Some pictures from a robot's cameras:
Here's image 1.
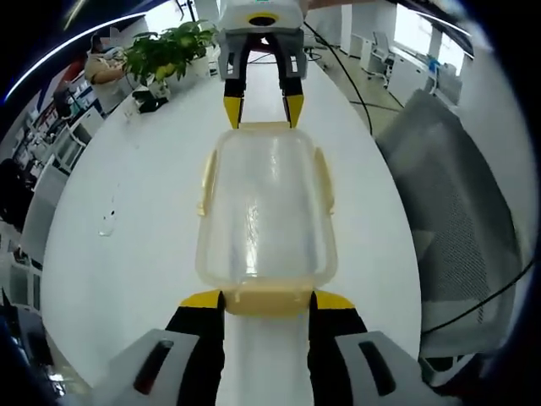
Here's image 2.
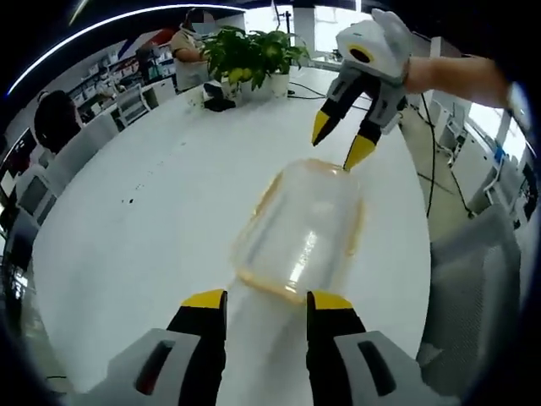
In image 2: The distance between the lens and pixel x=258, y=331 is 17.3 centimeters.
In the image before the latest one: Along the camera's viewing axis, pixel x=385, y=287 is 19.4 centimeters out.
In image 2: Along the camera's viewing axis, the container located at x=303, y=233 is 25.2 centimeters out.
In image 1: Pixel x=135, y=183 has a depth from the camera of 32.4 centimeters.
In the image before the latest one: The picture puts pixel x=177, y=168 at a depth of 32.4 centimeters.
